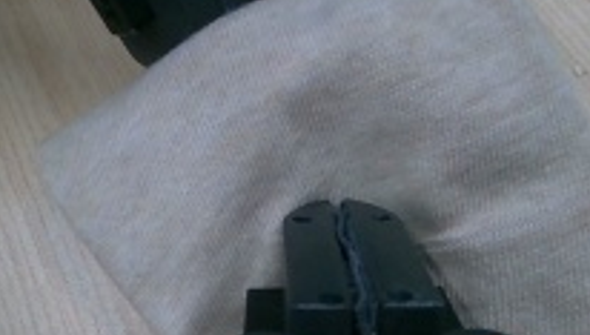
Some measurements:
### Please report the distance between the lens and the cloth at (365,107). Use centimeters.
~8.6 cm.

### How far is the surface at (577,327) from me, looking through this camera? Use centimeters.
~8.7 cm.

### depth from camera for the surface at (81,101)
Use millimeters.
~147 mm.

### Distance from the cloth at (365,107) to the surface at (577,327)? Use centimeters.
~4.3 cm.

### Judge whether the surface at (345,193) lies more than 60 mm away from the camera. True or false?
True.

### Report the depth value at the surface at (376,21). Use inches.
~3.4 in.

